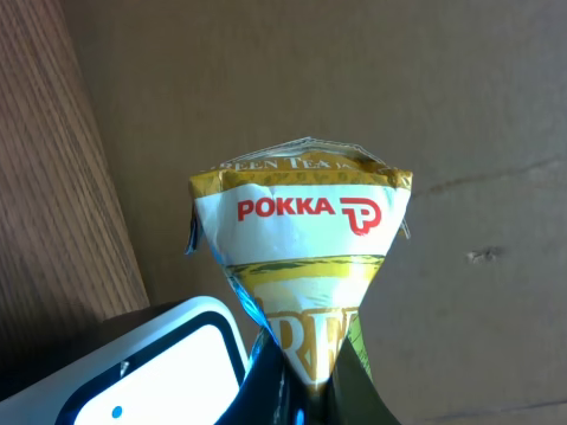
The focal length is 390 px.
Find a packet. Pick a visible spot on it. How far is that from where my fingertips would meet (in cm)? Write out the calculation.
Where the fingertips would meet: at (307, 350), depth: about 9.5 cm
Packet: at (300, 205), depth: about 9.4 cm
Ahead = object depth - fingertip depth = 9.4 - 9.5 = -0.1 cm
Right of the fingertips: about -0.2 cm
Down from the fingertips: about -3.6 cm
Total distance = sqrt(ahead^2 + right^2 + down^2) = sqrt((-0.1)^2 + (-0.2)^2 + (-3.6)^2) = 3.6 cm
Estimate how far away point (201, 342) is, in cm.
17.7
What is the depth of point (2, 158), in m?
0.193
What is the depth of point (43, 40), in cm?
23.7
